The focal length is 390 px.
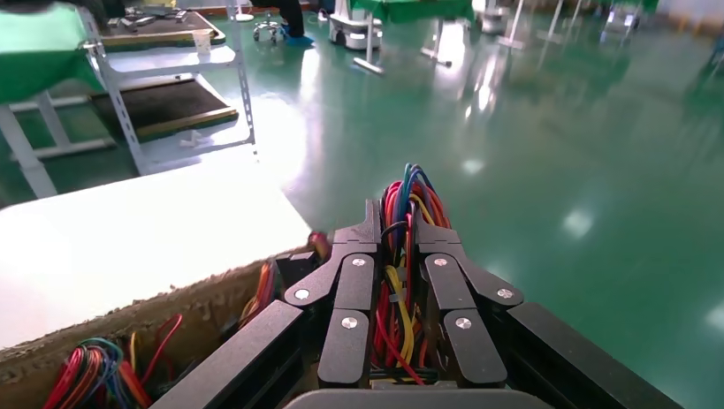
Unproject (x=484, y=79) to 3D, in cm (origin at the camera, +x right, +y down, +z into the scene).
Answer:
(115.6, -118.1, 360.8)

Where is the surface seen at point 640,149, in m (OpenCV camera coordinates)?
(1.901, -0.375, 2.584)

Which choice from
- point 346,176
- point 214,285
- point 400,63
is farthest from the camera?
point 400,63

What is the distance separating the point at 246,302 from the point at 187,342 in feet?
0.212

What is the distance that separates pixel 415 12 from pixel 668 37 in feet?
13.841

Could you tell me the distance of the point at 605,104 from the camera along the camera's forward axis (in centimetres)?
321.0

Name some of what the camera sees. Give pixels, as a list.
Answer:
- wires (400, 257)

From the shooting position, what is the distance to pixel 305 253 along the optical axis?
40.4cm

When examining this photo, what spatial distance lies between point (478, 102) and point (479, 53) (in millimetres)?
1403

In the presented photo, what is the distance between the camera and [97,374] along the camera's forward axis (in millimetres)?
297

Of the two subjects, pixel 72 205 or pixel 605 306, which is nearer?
pixel 72 205

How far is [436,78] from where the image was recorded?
3.611 metres

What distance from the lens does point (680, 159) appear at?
249.3 cm

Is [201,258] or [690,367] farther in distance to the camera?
[690,367]

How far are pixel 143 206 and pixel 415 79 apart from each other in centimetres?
309.7

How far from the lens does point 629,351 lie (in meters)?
1.378

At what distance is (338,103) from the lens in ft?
10.173

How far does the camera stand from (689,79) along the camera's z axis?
12.493ft
